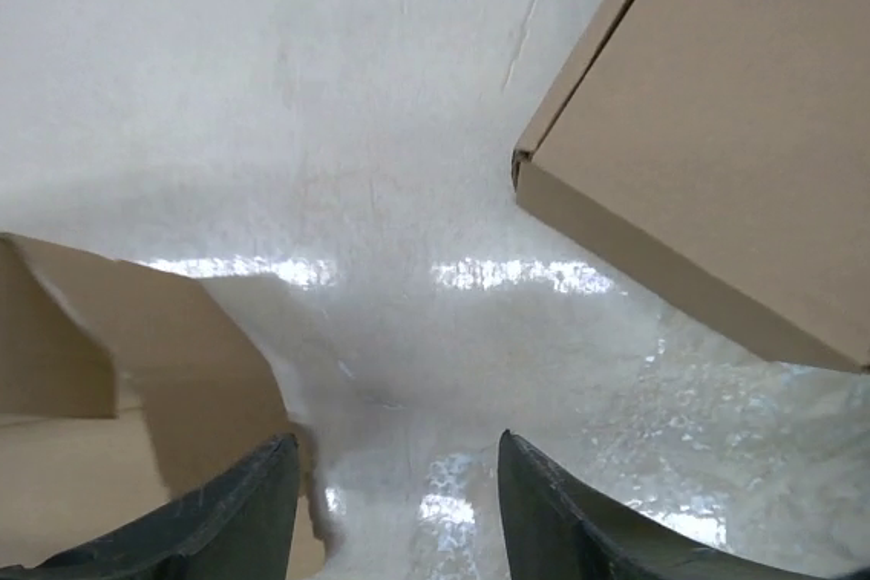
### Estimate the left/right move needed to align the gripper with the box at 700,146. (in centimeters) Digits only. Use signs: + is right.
+7.8

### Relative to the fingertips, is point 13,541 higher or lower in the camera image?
lower

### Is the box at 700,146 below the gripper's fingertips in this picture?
no

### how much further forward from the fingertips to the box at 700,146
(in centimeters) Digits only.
6.2

